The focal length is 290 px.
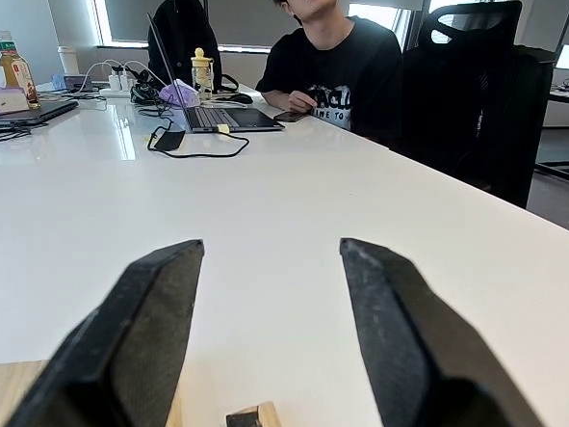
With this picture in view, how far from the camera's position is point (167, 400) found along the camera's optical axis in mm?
69

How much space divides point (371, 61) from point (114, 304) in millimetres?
960

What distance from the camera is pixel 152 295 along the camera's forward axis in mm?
64

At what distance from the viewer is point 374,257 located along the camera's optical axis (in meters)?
0.076

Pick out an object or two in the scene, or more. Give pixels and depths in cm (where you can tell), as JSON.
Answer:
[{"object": "bottle", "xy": [13, 68], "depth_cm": 73.1}, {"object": "laptop", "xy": [216, 120]}]

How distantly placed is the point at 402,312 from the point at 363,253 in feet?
0.079

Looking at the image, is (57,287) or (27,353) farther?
(57,287)

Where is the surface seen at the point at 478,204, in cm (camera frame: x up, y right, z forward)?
(1.0, 23.9, 36.2)

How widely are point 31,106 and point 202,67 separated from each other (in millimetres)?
540

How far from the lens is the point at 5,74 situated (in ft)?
2.387

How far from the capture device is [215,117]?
31.55 inches

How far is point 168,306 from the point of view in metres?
0.071

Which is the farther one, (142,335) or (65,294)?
(65,294)

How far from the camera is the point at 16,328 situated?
0.173m

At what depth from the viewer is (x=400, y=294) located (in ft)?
0.202

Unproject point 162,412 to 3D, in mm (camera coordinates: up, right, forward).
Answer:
(-46, -28, 65)

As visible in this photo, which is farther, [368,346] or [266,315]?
[266,315]

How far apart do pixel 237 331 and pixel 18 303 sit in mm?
152
